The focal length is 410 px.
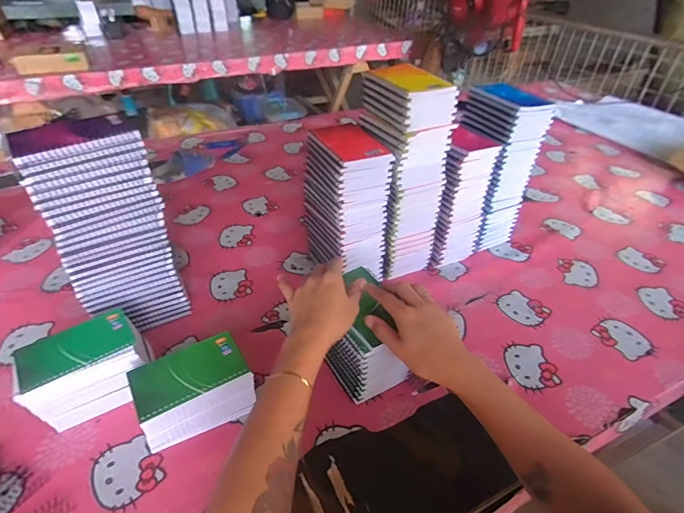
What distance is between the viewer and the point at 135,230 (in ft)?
1.865

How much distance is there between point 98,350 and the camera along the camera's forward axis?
527mm

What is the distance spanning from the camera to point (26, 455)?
1.643ft

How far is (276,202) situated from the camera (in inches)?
38.83

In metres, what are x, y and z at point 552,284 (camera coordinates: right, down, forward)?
(0.405, 0.055, 0.787)

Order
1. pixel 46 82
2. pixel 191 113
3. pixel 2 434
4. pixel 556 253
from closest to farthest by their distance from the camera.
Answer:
pixel 2 434 → pixel 556 253 → pixel 46 82 → pixel 191 113

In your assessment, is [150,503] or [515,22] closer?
[150,503]

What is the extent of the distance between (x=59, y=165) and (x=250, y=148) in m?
0.794

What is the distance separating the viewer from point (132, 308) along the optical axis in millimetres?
627

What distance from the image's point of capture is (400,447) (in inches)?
20.56

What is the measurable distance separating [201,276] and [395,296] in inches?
16.40

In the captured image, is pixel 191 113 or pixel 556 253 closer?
pixel 556 253

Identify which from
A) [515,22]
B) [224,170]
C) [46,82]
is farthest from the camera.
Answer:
[515,22]

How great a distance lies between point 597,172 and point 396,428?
3.638ft

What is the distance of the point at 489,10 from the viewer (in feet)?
6.486

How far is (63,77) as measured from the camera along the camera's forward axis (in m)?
1.812

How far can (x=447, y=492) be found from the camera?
1.598ft

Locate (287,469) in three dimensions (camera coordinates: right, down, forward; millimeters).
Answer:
(-46, 180, 345)

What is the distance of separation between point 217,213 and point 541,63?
2012 mm

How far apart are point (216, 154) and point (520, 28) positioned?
1774mm

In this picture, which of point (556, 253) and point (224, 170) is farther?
point (224, 170)

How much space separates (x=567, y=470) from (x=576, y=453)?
20 millimetres

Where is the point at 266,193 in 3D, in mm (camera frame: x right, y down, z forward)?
(-187, -158, 1018)
